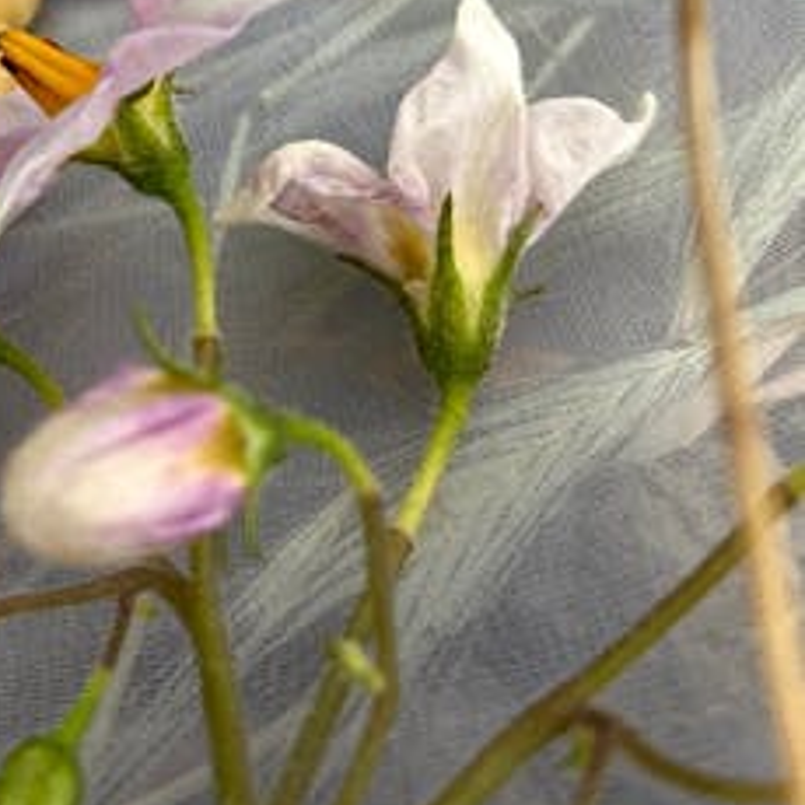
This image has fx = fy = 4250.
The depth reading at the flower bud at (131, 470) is 23.6 centimeters.
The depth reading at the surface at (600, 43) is 30.4 centimeters.
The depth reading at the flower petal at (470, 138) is 27.5 centimeters.
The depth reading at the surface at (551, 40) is 30.6 centimeters.
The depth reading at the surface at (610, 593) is 27.2 centimeters.
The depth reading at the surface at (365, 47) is 31.5 centimeters.
